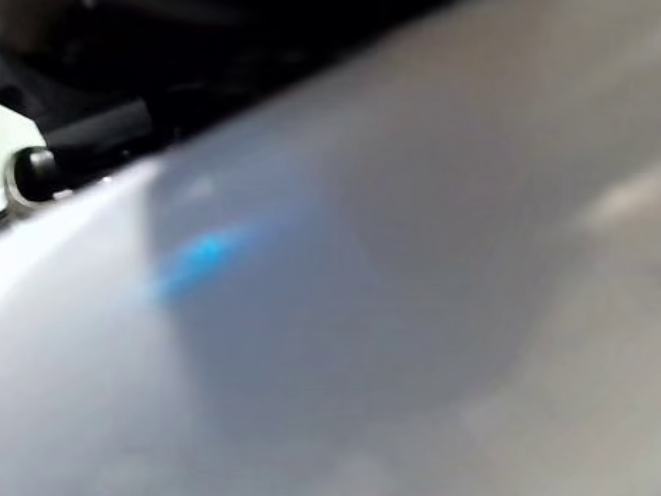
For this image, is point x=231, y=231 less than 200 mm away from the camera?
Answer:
Yes.
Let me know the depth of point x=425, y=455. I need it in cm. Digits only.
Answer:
4.7
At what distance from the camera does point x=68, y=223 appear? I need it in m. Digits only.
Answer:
0.061
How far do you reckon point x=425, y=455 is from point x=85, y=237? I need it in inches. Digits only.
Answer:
2.1
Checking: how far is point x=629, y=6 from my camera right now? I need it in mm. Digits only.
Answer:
73
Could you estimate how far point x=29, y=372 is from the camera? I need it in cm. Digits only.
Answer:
5.6
